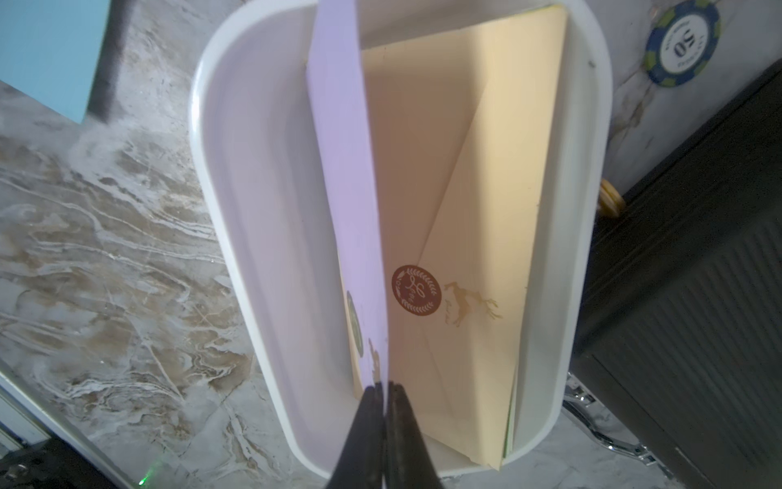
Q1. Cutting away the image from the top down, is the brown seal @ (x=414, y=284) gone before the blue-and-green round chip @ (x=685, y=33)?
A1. no

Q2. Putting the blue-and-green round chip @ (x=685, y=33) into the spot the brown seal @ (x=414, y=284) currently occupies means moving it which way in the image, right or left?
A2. left

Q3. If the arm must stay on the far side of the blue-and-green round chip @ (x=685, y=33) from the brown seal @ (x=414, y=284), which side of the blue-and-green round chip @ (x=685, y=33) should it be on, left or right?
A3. right

